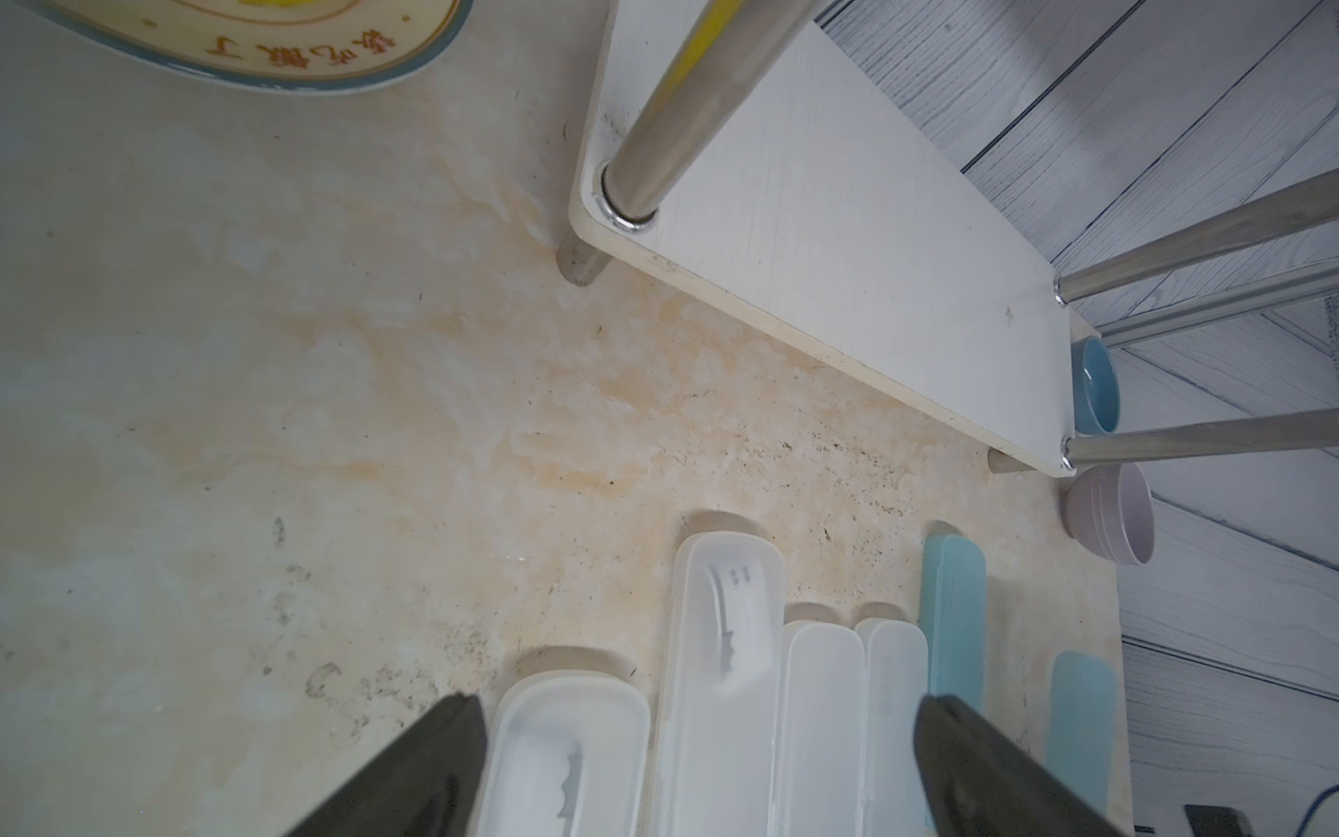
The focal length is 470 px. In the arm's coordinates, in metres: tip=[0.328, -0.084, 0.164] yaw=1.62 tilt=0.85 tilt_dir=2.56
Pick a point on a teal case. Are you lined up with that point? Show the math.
Teal case: pixel (955, 562)
Where the gripper would land if lowered vertically: (505, 612)
Gap right in the picture ≈ 0.365 m
Gap up in the picture ≈ 0.011 m
Picture right, in the arm's axes = (cos(yaw), sin(yaw)) = (cos(1.62), sin(1.62)) = (-0.049, 0.999)
Picture up, in the arm's axes = (-sin(yaw), cos(yaw)) = (-0.999, -0.049)
Move = gap right × picture right + gap up × picture up = 0.365 × (-0.049, 0.999) + 0.011 × (-0.999, -0.049) = (-0.029, 0.364) m
Goal = tip + move = (0.328, -0.084) + (-0.029, 0.364) = (0.299, 0.280) m
Length of the move = √((-0.029)² + 0.364²) = 0.365 m
Lined up (within 0.02 m)? 0.365 ≥ 0.02, so no
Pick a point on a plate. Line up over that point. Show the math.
Plate: pixel (276, 44)
Where the gripper would land if lowered vertically: (505, 612)
Gap right in the picture ≈ -0.104 m
Gap up in the picture ≈ 0.212 m
Picture right, in the arm's axes = (cos(yaw), sin(yaw)) = (cos(1.62), sin(1.62)) = (-0.049, 0.999)
Picture up, in the arm's axes = (-sin(yaw), cos(yaw)) = (-0.999, -0.049)
Move = gap right × picture right + gap up × picture up = -0.104 × (-0.049, 0.999) + 0.212 × (-0.999, -0.049) = (-0.207, -0.114) m
Goal = tip + move = (0.328, -0.084) + (-0.207, -0.114) = (0.121, -0.198) m
Length of the move = √((-0.207)² + (-0.114)²) = 0.236 m
Lined up before the move (within 0.02 m)? 0.236 ≥ 0.02, so no
